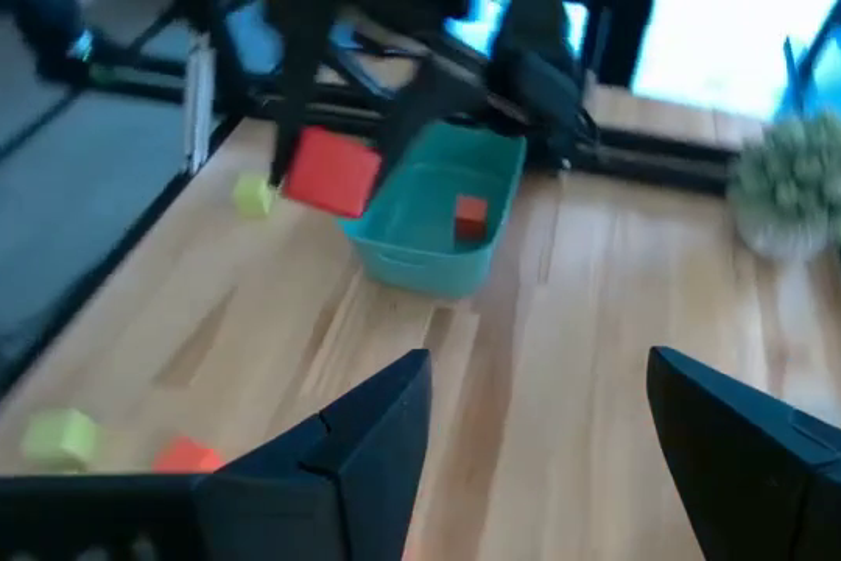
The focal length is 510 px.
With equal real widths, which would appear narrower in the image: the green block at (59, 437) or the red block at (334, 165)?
the green block
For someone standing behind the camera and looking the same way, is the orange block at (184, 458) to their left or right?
left
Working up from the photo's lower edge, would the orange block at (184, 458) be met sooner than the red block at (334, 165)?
yes
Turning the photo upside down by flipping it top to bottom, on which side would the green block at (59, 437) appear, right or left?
left
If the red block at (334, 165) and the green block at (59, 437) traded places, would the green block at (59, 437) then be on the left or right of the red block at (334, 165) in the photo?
right
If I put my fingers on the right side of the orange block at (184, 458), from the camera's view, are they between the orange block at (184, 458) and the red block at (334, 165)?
yes
